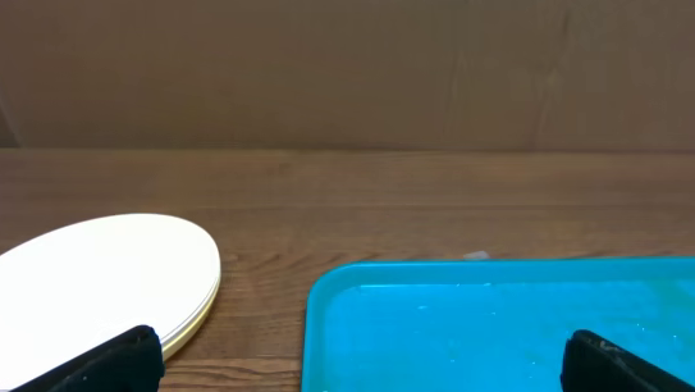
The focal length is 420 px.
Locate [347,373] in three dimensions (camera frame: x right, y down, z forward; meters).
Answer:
(0.000, 0.119, 0.278)

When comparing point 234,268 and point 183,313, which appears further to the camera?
point 234,268

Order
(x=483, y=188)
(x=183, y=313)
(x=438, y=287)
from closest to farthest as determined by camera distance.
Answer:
1. (x=183, y=313)
2. (x=438, y=287)
3. (x=483, y=188)

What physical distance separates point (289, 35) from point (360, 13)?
0.093 m

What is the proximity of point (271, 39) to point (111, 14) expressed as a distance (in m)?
0.195

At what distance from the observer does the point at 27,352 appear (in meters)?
0.283

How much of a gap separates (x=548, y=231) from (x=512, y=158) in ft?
0.631

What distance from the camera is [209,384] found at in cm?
27.3

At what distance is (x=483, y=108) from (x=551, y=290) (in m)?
0.320

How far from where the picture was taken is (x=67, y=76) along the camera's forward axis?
22.03 inches

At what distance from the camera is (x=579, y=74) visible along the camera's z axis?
573 mm

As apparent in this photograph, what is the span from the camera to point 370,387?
0.885 feet

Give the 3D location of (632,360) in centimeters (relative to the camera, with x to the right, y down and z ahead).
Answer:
(5.3, 3.1, 7.4)

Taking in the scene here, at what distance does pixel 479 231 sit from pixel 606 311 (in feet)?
0.458

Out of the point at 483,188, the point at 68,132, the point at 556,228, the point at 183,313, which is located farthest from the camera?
the point at 68,132

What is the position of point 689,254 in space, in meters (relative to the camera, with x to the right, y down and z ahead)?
(0.347, 0.059, 0.403)

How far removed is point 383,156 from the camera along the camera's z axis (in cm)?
59.0

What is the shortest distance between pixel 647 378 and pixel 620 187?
554 mm

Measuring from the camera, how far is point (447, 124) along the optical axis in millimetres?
606

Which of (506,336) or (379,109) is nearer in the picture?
(506,336)

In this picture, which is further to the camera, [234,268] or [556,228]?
[556,228]

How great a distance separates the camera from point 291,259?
387mm

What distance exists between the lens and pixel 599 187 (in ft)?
1.727
